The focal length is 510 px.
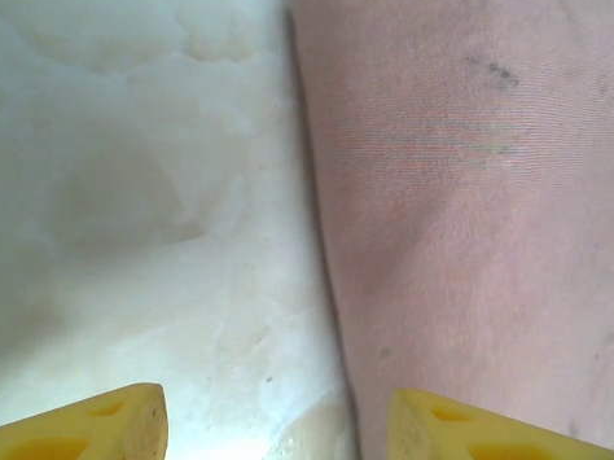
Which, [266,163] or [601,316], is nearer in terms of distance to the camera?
[266,163]

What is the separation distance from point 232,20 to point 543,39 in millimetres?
94

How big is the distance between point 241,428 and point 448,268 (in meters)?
0.074

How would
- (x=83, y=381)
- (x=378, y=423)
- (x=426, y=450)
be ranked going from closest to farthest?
(x=426, y=450) → (x=83, y=381) → (x=378, y=423)

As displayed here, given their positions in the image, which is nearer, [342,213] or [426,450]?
[426,450]

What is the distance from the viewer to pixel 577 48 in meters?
0.161

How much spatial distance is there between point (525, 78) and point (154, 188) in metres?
0.110

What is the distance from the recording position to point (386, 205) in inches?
5.63

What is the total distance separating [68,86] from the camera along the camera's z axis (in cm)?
10.5

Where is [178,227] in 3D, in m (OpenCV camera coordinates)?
(-0.031, -0.001, 0.122)

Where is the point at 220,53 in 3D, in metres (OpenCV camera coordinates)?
(-0.022, -0.045, 0.128)

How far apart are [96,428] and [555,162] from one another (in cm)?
15.0

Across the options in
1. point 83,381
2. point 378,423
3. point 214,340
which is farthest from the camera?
point 378,423

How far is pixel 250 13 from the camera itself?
133mm

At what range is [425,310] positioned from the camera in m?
0.150

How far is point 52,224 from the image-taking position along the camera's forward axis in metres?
0.104

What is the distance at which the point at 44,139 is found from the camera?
0.335 feet

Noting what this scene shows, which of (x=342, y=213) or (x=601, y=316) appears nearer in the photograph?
(x=342, y=213)

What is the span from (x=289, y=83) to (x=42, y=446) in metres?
0.107

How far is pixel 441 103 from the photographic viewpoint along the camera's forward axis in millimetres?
144

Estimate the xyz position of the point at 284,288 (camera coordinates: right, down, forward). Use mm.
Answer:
(-6, 16, 144)

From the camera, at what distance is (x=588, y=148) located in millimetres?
171

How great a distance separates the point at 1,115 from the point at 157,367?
0.214 feet
